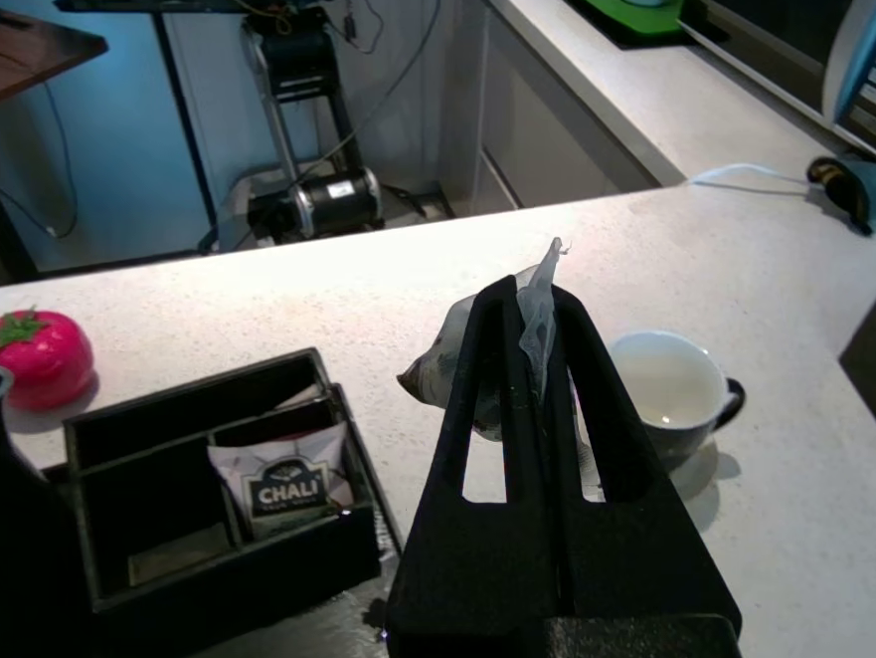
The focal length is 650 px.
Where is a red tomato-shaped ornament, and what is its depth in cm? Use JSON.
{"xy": [35, 355], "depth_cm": 47.6}
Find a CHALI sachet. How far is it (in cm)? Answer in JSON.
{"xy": [281, 482], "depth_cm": 40.0}
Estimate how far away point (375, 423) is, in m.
0.517
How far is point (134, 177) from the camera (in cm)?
164.8
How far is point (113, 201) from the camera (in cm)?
167.5
